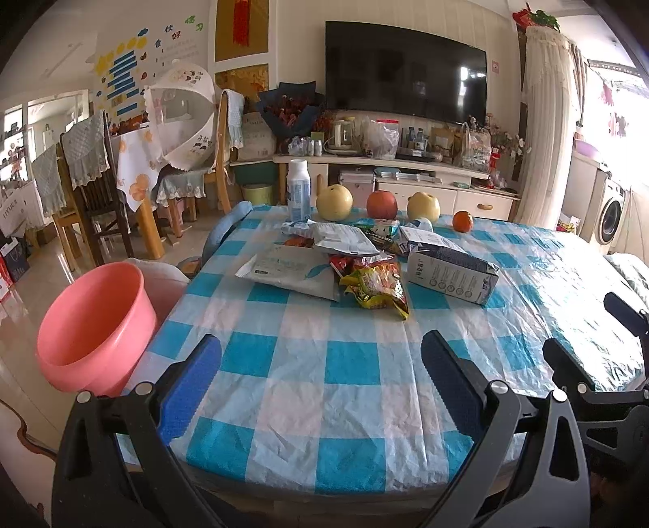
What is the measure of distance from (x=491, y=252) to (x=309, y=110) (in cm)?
132.0

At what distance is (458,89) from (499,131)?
0.483 meters

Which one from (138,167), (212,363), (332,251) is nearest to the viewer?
(212,363)

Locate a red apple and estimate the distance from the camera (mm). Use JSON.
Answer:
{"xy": [381, 204], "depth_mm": 527}

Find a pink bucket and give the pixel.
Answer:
(95, 325)

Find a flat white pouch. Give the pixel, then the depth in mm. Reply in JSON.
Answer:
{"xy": [292, 269], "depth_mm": 354}

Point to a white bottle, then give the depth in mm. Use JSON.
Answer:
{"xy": [299, 188], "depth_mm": 506}

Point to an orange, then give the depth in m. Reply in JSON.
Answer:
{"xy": [463, 221], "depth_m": 0.503}

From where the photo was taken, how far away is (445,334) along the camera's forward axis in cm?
26.8

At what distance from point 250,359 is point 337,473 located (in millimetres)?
146

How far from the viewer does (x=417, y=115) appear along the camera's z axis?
1411 millimetres

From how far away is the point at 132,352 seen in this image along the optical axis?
213mm

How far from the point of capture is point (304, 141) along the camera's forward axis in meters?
1.339

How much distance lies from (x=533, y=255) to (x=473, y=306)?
322 millimetres

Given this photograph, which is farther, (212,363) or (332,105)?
(332,105)

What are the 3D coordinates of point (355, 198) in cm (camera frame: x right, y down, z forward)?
(21.2, -41.0, 147.2)

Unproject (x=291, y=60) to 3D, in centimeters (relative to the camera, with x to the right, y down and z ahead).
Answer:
(-20.2, -140.5, 127.5)

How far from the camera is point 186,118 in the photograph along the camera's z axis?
1.171m

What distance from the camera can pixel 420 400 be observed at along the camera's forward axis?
19.8cm

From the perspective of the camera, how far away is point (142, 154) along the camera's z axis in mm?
966

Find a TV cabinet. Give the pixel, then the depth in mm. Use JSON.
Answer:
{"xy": [405, 178], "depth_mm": 1457}

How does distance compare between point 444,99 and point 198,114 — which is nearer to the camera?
point 198,114

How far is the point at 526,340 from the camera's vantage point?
0.786 ft
